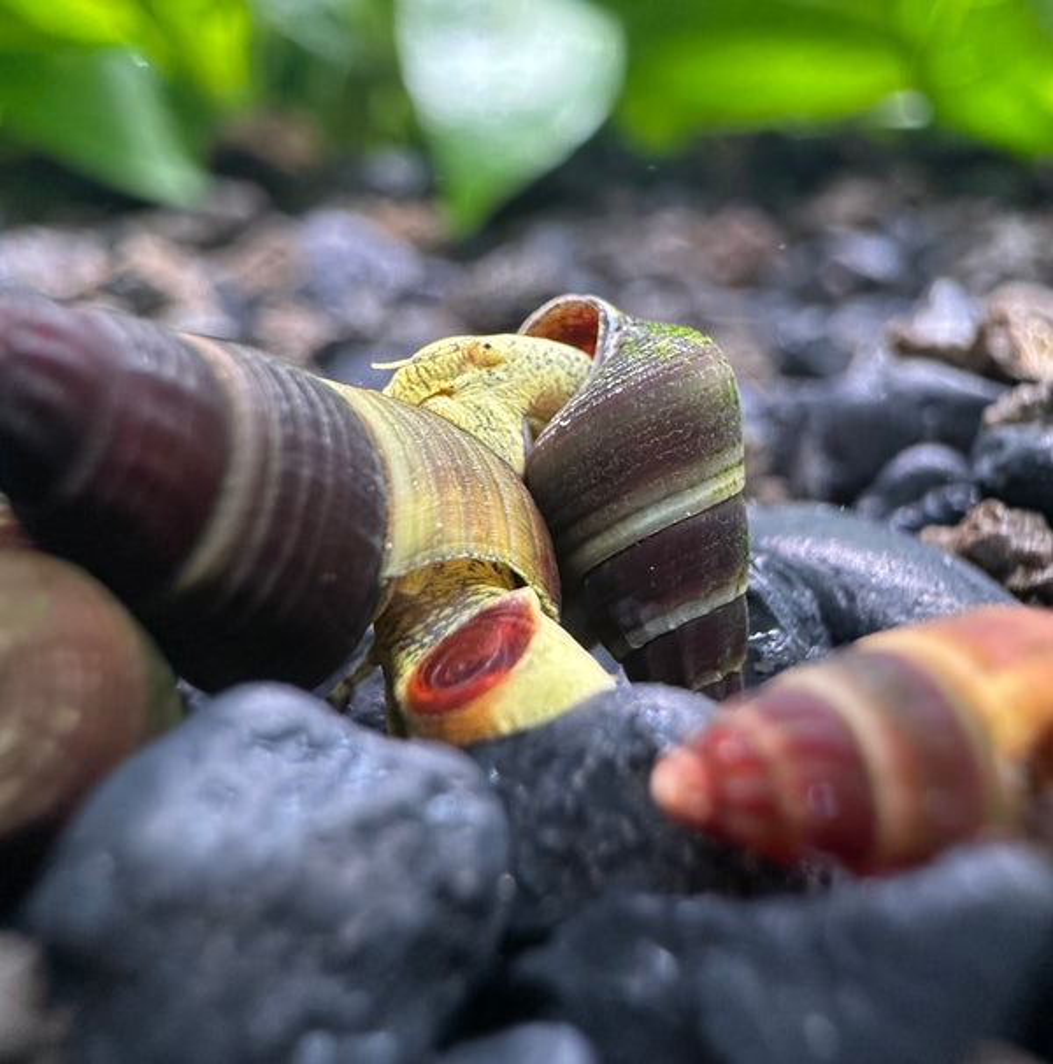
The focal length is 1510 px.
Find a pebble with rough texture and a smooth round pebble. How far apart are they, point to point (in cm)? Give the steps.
Pebble with rough texture: at (866, 422), depth ~ 13.2 cm
Smooth round pebble: at (606, 810), depth ~ 7.3 cm
Offset in the image plane ~ 3.5 cm
Depth offset = 13.2 - 7.3 = 5.9 cm
Distance = sqrt(offset in the image plane**2 + depth offset**2) = sqrt(3.5**2 + 5.9**2) = 6.9 cm
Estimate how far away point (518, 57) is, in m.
0.17
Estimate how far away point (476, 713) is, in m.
0.08
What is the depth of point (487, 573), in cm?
8.7
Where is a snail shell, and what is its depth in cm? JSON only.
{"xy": [648, 496], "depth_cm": 8.9}
